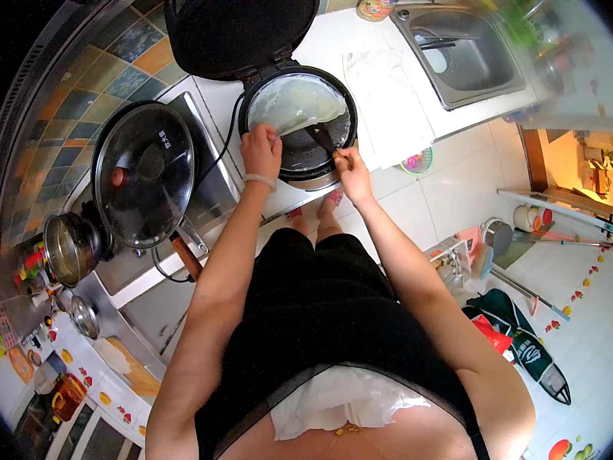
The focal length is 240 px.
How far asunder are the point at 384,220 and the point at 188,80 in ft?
2.045

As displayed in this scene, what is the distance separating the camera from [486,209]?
131.3 centimetres

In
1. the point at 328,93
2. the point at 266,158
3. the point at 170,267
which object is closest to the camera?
the point at 266,158

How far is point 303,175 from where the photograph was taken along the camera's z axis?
0.555 m

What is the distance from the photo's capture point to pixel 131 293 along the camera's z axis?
2.057ft

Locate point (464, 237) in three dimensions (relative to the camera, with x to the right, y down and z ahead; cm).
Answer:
(108.7, 4.6, 136.3)

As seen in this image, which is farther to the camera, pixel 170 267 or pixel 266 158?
pixel 170 267

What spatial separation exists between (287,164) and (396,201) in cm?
108.8

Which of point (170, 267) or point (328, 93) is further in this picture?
point (170, 267)

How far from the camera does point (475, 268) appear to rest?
1.267 meters

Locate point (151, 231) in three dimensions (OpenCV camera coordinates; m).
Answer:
(-0.374, 0.001, 0.480)

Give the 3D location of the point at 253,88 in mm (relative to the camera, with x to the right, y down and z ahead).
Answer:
(-128, -336, 479)

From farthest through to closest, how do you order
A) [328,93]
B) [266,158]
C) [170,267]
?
[170,267], [328,93], [266,158]

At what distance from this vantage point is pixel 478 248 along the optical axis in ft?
4.420

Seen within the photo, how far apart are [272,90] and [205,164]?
0.253 metres

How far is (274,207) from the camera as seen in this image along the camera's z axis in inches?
23.92

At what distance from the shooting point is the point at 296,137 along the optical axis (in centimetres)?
54.3

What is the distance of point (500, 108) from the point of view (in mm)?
526

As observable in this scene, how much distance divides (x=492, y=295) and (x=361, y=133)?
4.095 ft

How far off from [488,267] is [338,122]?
1411 millimetres

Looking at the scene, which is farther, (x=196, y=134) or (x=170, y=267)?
(x=170, y=267)

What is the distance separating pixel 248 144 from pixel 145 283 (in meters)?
0.560

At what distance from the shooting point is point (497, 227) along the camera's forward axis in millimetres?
1288
